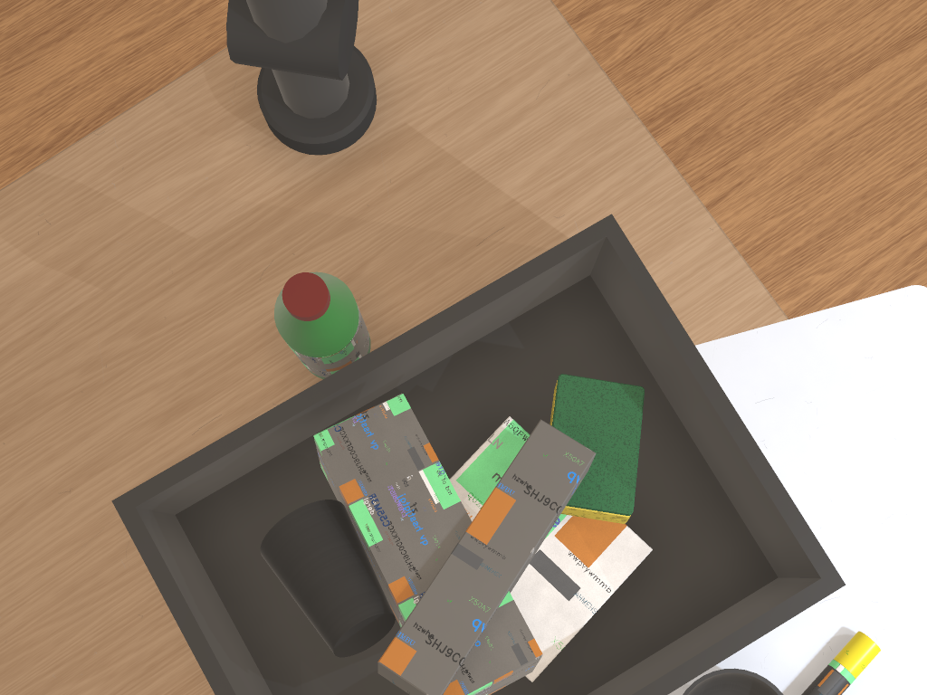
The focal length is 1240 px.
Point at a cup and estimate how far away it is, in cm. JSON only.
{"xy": [329, 575], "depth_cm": 81.2}
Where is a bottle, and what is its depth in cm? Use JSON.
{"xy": [321, 322], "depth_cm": 83.0}
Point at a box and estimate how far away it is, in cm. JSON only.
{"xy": [415, 530], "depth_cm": 82.9}
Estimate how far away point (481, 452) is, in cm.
91.2
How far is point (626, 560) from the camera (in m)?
0.898
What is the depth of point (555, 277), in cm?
91.9
